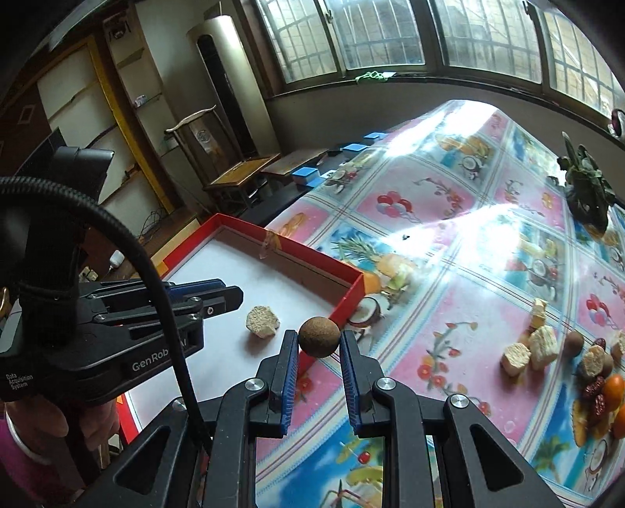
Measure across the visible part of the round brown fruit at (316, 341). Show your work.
Real span: about 2.1 cm
Edge pixels: (309, 355), (328, 318)
Span in pixels = sqrt((328 - 309)^2 + (355 - 318)^2) = 42 px
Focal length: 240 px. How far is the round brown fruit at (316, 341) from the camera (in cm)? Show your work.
Distance = focal length * real span / span in pixels = 240 * 2.1 / 42 = 12.0 cm
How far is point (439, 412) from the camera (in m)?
0.07
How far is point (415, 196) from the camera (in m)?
0.28
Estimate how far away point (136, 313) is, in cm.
10.0
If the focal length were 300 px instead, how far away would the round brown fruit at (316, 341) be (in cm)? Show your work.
Distance = focal length * real span / span in pixels = 300 * 2.1 / 42 = 15.0 cm
